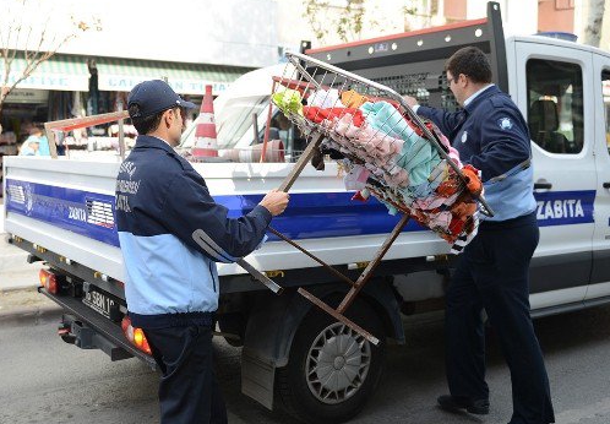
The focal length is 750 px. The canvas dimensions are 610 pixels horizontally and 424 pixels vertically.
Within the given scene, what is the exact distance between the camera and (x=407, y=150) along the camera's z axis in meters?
3.35

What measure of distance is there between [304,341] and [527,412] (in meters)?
1.29

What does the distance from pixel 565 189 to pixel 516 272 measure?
4.75 feet

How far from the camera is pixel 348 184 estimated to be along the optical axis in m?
3.63

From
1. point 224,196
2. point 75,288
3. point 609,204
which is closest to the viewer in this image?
point 224,196

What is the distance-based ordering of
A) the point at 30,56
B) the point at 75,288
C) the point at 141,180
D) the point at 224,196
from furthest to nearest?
the point at 30,56, the point at 75,288, the point at 224,196, the point at 141,180

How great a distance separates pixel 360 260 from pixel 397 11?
16.9 meters

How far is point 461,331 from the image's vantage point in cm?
449

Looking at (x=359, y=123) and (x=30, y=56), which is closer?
(x=359, y=123)

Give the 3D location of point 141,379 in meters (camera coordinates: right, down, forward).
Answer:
(-1.16, 1.18, 5.24)

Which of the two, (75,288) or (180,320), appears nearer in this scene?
(180,320)

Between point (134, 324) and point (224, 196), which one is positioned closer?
point (134, 324)

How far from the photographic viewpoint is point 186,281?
2.91 metres

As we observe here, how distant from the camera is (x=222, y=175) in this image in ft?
11.7

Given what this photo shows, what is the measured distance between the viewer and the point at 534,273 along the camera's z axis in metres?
5.20

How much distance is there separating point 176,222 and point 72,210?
1.63 m

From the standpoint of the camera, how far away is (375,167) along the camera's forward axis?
3372 millimetres

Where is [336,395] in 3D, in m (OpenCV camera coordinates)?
(0.18, 1.06, 4.31)

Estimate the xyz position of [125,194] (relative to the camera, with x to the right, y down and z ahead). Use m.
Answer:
(-0.71, -0.07, 2.95)

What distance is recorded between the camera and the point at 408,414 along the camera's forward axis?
4613 mm

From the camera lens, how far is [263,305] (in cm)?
410

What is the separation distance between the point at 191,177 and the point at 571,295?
3646mm

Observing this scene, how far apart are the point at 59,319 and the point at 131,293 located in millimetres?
4370
